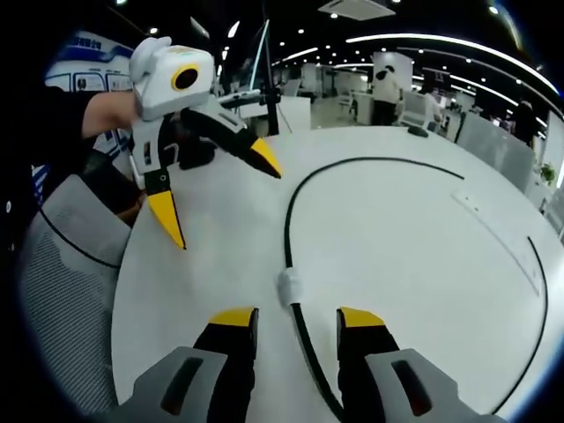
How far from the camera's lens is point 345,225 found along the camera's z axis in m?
0.223

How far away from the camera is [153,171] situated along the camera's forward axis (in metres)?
0.132

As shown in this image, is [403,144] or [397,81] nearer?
[403,144]

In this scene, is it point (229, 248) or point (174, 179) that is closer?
point (229, 248)

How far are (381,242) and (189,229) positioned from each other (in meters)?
0.249

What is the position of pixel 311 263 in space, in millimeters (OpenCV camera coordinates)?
(23, 46, 184)

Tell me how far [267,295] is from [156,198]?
134 mm

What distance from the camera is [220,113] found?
17.4 centimetres

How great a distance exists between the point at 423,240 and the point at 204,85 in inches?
11.89

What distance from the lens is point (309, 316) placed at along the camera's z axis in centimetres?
14.1

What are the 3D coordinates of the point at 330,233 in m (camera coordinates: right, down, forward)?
(0.049, 0.017, 0.215)

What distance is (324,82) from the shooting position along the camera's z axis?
14.497 ft

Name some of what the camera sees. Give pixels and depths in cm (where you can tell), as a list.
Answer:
- cable (304, 339)
- gland (288, 285): 15.1 cm

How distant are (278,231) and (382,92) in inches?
142.27

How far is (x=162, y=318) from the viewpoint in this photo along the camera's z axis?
5.30 inches

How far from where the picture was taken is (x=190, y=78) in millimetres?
113

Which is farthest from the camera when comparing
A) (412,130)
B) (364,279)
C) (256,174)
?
(412,130)

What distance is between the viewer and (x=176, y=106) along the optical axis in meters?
0.130
